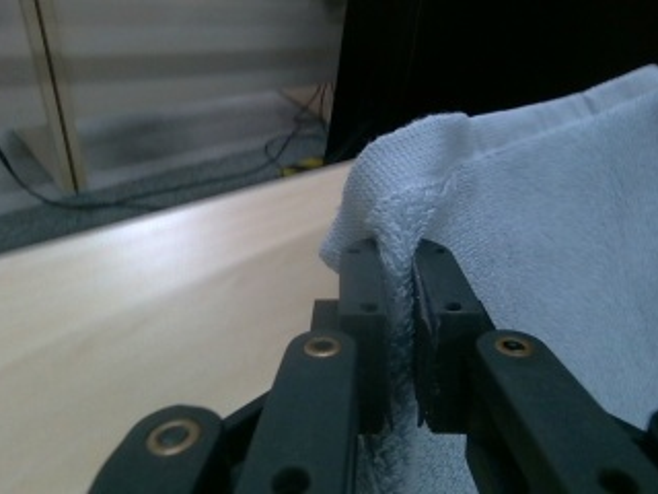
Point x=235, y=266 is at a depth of 37.6 cm.
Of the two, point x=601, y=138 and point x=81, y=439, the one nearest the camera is point x=601, y=138.
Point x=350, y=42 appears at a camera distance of 139.7 cm.
